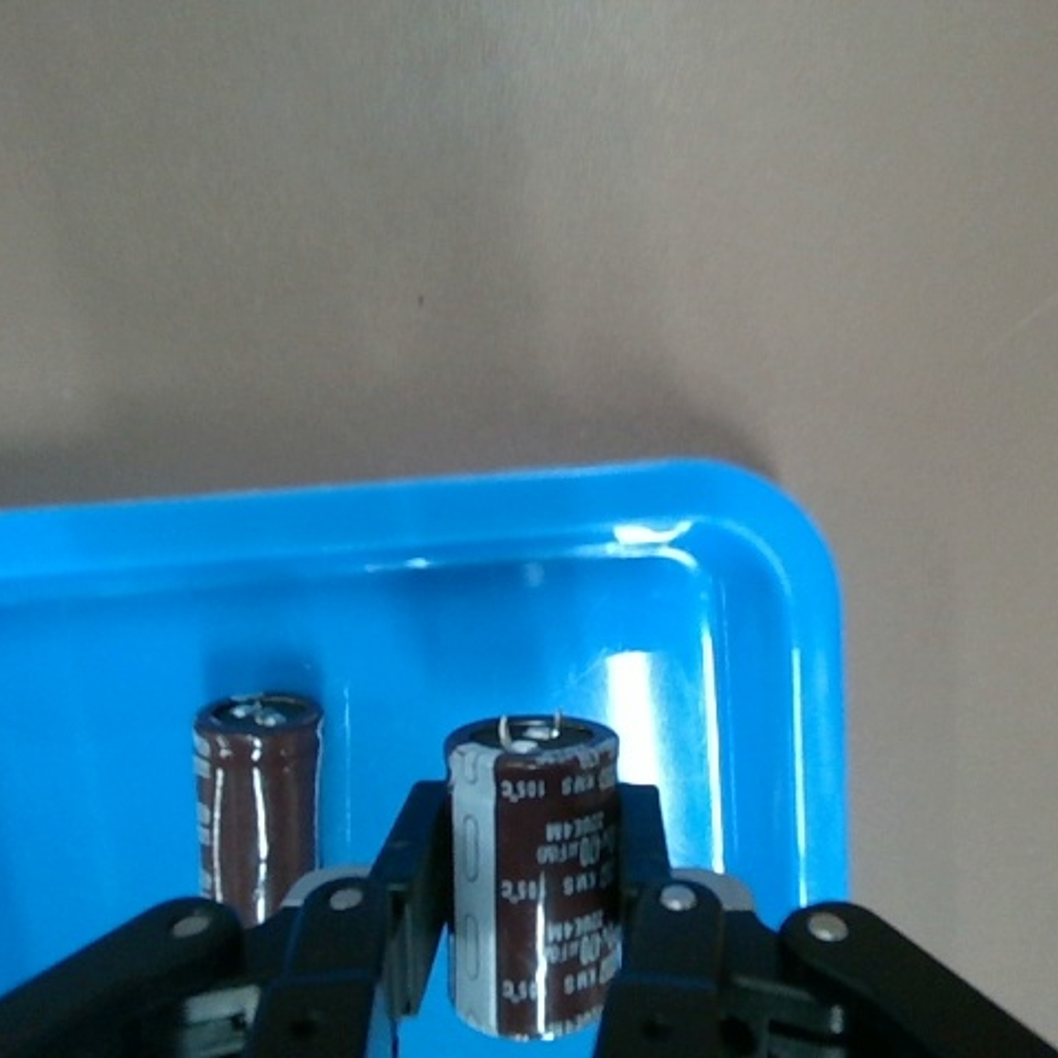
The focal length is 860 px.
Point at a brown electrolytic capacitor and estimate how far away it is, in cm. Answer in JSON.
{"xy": [254, 739], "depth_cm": 19.4}
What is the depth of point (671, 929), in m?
0.110
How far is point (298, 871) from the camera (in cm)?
20.6
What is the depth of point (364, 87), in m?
0.202
